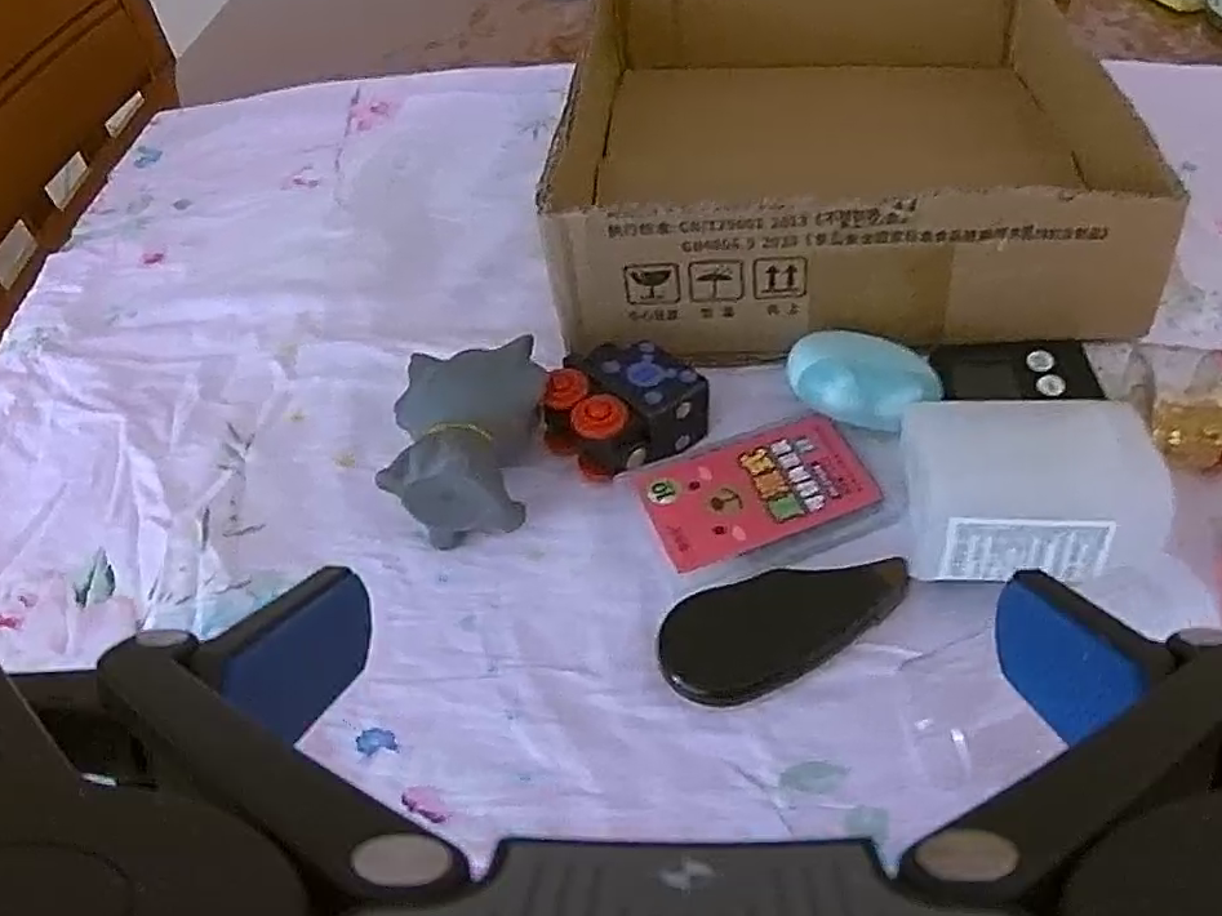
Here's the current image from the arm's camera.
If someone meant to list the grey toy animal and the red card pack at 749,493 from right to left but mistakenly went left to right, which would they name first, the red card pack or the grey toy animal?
the grey toy animal
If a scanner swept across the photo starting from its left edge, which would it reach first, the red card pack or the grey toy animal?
the grey toy animal
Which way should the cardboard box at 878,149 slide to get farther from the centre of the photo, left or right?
right
